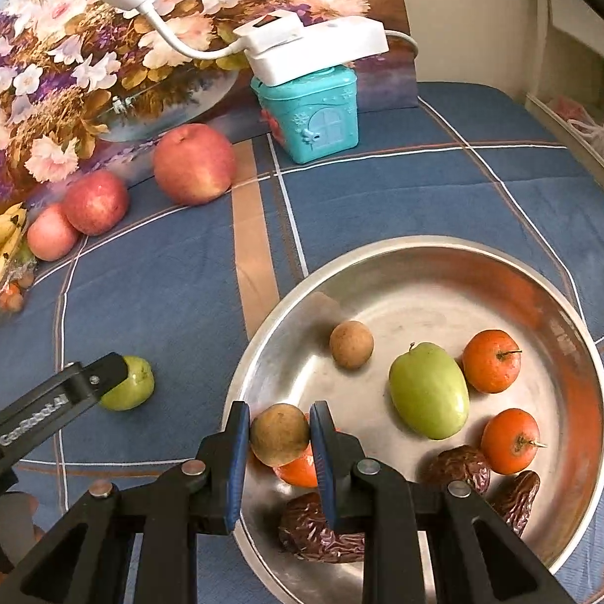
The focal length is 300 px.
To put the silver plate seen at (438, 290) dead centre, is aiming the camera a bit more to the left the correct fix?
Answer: no
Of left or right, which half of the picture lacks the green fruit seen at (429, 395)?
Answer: left
